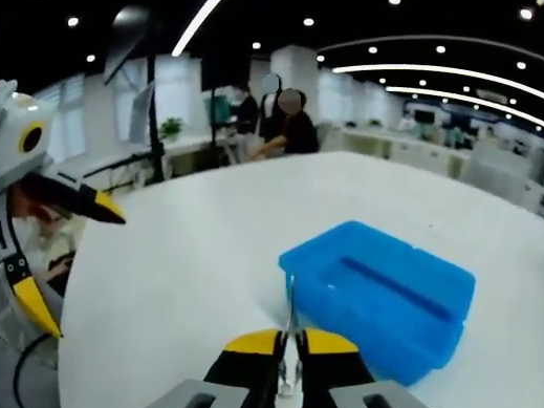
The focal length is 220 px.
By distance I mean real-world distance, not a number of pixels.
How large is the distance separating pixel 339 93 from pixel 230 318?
5.098 m

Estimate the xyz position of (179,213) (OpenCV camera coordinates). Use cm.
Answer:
(-19.9, 1.8, 44.8)

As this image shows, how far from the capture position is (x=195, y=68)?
3.411m

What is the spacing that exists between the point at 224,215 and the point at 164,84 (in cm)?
407.7

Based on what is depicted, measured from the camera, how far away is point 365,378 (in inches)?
2.15

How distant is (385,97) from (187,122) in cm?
431.3

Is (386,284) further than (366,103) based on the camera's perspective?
No

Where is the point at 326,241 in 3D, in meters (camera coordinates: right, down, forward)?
(0.060, 0.041, 0.236)

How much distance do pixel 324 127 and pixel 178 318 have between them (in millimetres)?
2161

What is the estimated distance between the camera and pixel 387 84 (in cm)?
411.3

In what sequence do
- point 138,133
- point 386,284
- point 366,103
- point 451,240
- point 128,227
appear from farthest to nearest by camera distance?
point 366,103, point 138,133, point 128,227, point 451,240, point 386,284

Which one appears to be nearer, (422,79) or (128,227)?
(128,227)

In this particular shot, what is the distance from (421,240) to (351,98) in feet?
16.708

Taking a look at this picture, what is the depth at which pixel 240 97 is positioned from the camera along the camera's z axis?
7.339 feet

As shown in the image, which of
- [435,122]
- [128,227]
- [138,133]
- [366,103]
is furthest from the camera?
[366,103]

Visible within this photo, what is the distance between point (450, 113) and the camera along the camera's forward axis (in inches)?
115.49

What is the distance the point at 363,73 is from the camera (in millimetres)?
4209

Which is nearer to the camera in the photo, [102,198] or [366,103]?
[102,198]

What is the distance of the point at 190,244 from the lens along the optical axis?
0.332 meters

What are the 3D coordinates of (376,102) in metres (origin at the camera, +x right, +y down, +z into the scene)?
(2.377, -2.427, 4.372)

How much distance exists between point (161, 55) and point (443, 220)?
15.133 feet

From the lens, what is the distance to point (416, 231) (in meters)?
0.334

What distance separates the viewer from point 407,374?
10.3 cm
